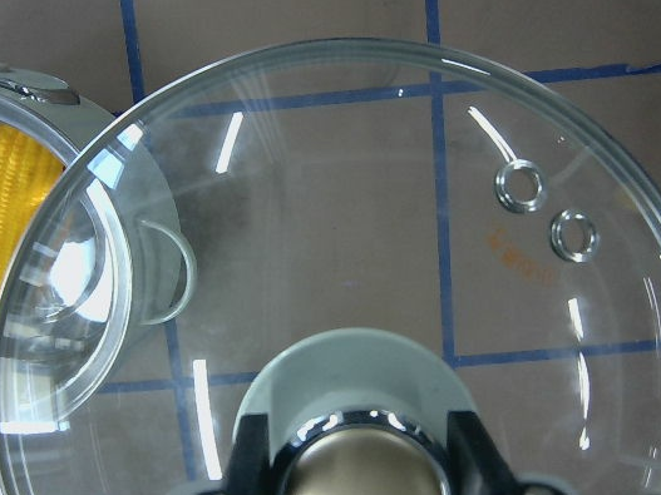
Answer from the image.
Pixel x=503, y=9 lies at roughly 17.9 in from the camera.
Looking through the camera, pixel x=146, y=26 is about 17.9 in away.
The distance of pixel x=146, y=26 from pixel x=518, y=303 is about 15.3 in.
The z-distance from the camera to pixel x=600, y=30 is 18.0 in.
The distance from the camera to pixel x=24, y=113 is 13.6 in.
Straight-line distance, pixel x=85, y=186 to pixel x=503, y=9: 15.0 in.
